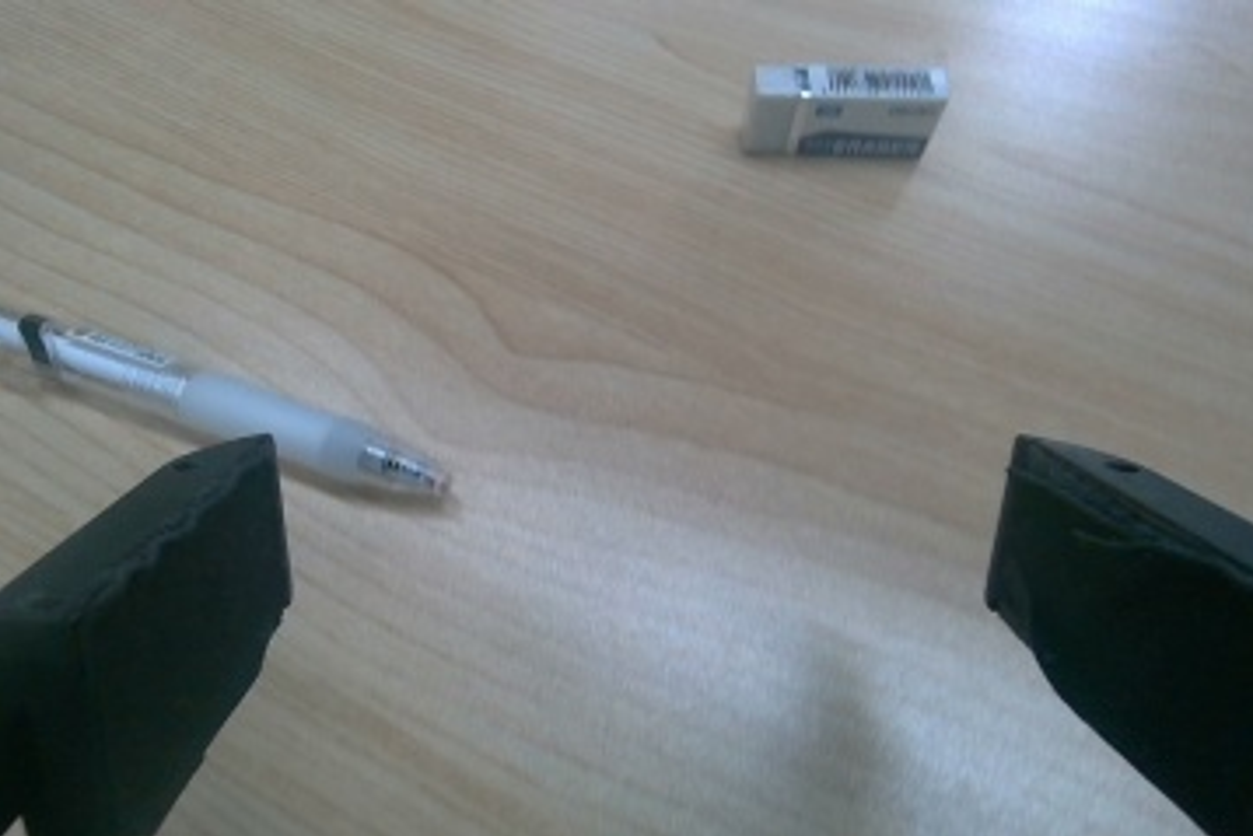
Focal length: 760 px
(1) Quick check: width of the eraser? Give it in centimetres.
Solution: 1.9
(2) How long is it, the eraser? Give it in centimetres.
Solution: 4.3
(3) Which one is farther, camera-wise: the white pen or the eraser?
Solution: eraser
